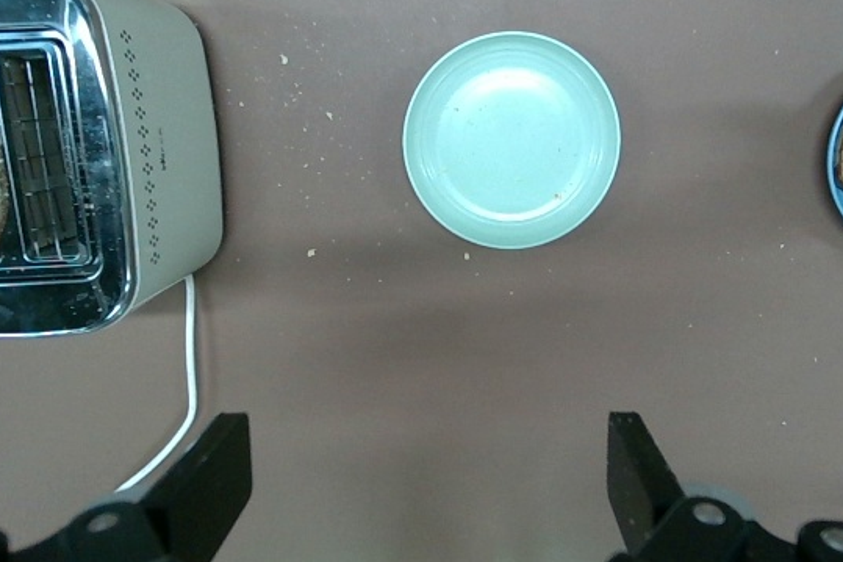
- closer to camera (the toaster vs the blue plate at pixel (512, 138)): the toaster
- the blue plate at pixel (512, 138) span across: 19.7cm
